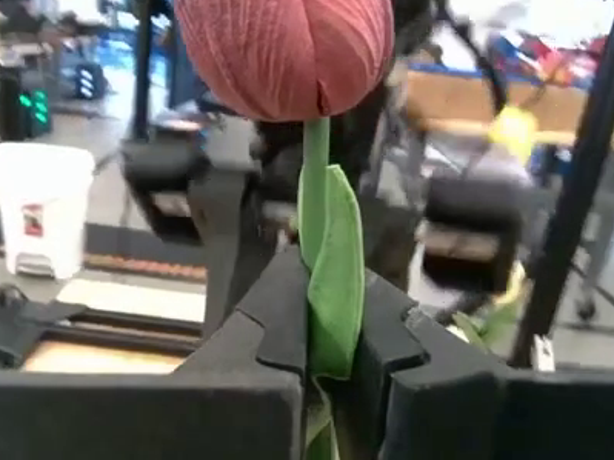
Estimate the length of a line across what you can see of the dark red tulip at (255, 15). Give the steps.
True size ≈ 3.6 cm
Edge pixels: (177, 15), (391, 15)
Size in the image = 391 - 177 = 214 px
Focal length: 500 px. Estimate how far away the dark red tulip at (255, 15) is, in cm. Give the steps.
Distance from the camera = focal length · true size / size in the image = 500 · 3.6 / 214 = 8.4 cm
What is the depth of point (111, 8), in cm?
507.3
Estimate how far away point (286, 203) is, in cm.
24.0
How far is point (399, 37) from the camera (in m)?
0.25
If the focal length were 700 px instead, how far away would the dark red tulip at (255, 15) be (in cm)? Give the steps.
Distance from the camera = focal length · true size / size in the image = 700 · 3.6 / 214 = 11.8 cm
